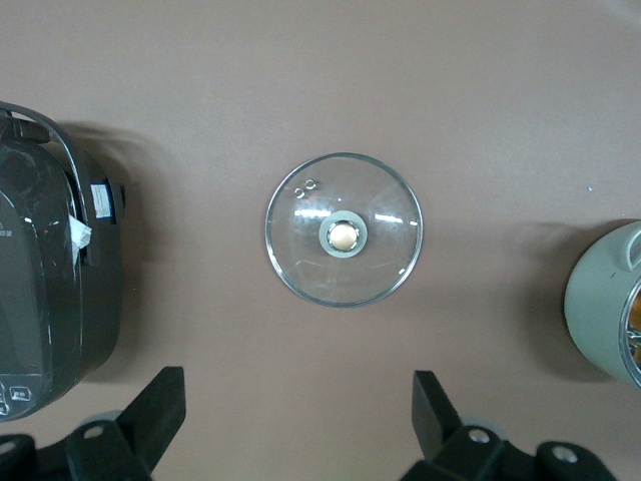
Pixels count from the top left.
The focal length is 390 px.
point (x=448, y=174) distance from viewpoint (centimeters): 59.0
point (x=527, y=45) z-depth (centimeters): 56.1
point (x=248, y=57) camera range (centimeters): 57.0
